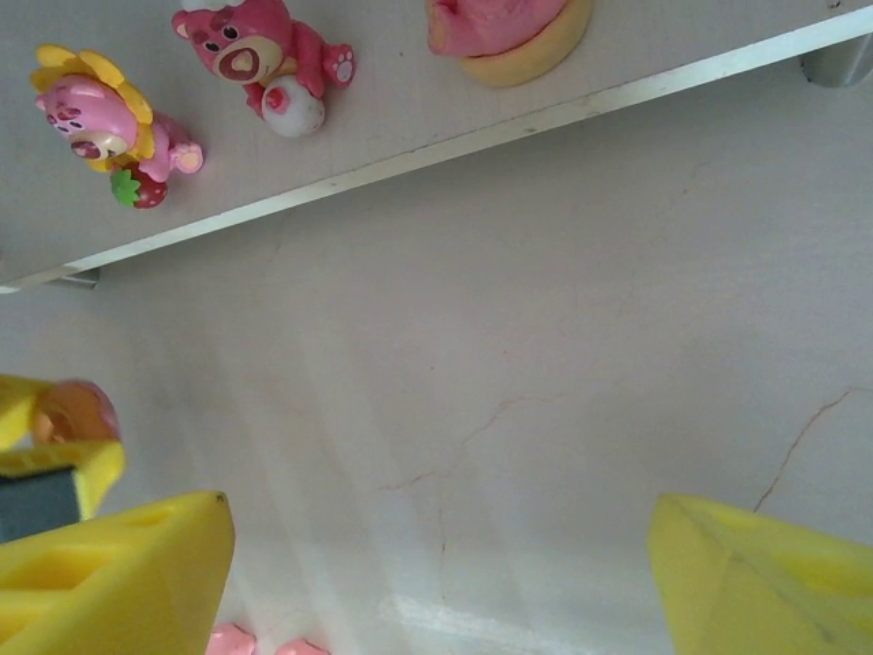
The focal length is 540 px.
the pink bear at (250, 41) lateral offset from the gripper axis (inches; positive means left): +2.5
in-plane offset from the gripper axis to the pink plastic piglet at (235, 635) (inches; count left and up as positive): [+4.6, -8.7]
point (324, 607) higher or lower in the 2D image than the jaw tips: lower
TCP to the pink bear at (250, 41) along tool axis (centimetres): 13.3
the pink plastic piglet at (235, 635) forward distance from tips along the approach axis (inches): 4.8
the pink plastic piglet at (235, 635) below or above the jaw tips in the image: below
